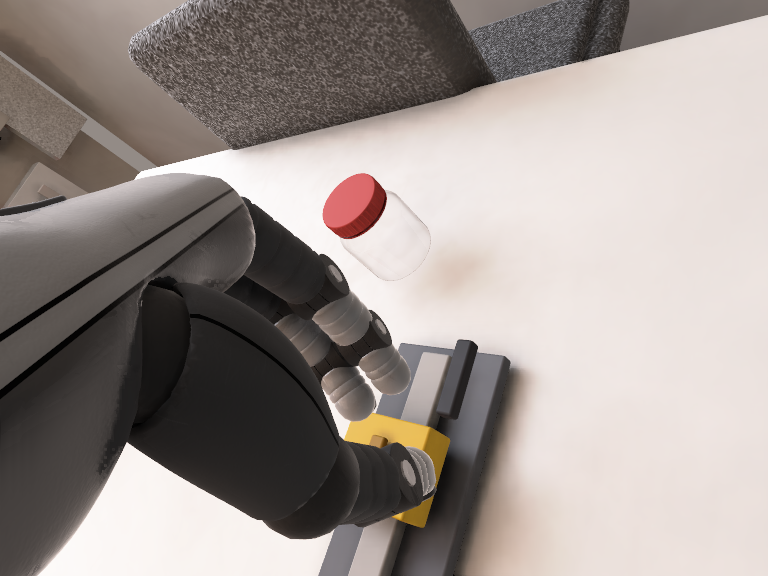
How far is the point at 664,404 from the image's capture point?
328mm

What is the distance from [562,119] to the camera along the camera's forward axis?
1.624 feet

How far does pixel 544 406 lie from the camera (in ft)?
1.217

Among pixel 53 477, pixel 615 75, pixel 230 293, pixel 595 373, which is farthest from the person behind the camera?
pixel 615 75

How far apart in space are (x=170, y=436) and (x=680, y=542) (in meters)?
0.307

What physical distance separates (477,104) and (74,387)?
1.891 ft

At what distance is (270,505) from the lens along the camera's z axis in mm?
97

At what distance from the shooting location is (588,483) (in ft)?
1.085

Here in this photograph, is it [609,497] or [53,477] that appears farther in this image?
[609,497]

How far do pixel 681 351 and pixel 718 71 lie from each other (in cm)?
24.1

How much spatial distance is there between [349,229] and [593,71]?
0.277 m

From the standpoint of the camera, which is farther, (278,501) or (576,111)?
(576,111)

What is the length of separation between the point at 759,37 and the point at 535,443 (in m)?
0.360

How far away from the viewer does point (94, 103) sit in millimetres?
2367

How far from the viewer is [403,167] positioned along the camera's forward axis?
1.975 ft

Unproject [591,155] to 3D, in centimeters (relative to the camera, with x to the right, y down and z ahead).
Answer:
(17.7, -11.3, 45.5)

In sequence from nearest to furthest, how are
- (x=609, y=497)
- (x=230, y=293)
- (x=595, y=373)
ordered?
(x=230, y=293) < (x=609, y=497) < (x=595, y=373)

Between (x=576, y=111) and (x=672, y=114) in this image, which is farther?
(x=576, y=111)

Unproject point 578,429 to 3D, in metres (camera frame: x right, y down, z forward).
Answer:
(0.128, 0.093, 0.350)

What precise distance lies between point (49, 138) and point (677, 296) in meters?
2.524

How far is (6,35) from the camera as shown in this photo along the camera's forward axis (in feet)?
6.916

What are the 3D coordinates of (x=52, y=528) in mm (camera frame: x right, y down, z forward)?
(-38, 28, 61)

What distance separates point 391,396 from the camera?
43.1 centimetres
